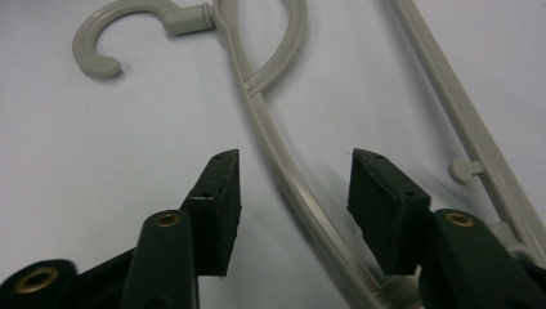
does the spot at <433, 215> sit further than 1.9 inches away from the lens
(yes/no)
yes
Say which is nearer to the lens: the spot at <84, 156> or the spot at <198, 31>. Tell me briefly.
Should be the spot at <84, 156>.
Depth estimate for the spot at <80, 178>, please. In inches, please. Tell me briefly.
Estimated at 4.9 inches.
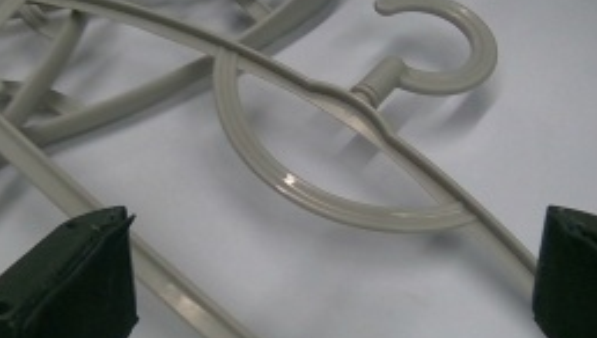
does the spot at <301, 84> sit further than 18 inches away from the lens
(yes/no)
no
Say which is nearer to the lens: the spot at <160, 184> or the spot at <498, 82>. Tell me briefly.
Should be the spot at <160, 184>.
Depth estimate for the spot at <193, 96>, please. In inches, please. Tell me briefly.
Estimated at 9.3 inches.
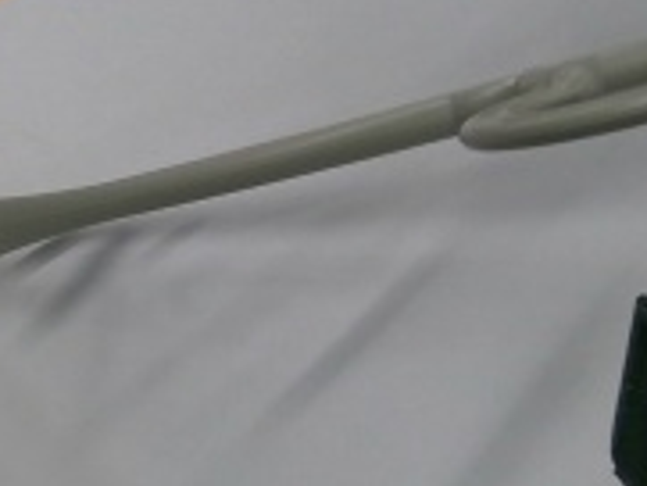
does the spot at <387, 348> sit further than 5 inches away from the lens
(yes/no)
yes
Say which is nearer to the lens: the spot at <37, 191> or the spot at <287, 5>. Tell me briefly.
Should be the spot at <37, 191>.
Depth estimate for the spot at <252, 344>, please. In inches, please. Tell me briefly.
Estimated at 10.7 inches.
